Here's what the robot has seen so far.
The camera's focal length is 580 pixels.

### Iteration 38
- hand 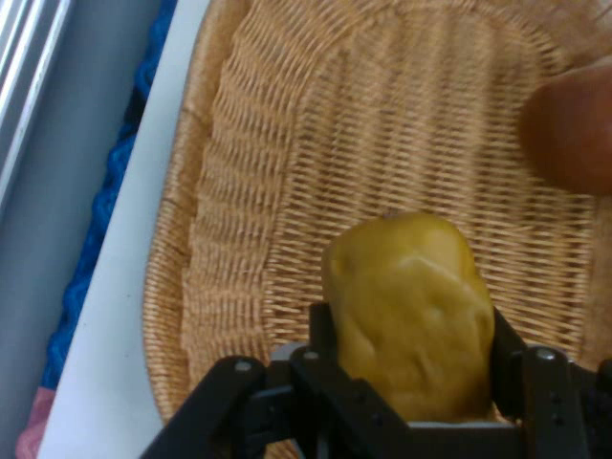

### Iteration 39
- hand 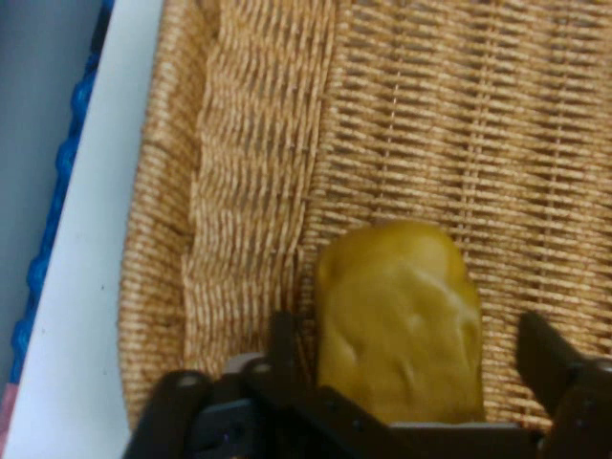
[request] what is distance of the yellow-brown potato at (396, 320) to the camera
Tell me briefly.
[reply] Close to 18.1 cm.
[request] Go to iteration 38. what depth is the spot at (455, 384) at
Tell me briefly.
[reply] Close to 15.1 cm.
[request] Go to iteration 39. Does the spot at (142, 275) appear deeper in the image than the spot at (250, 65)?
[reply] No.
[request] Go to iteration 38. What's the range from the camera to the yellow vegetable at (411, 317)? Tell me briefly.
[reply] It's roughly 15.3 cm from the lens.
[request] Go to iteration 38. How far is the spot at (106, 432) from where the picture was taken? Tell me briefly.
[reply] The camera is 33.7 cm from the spot at (106, 432).
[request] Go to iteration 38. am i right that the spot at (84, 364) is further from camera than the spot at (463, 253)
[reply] Yes.
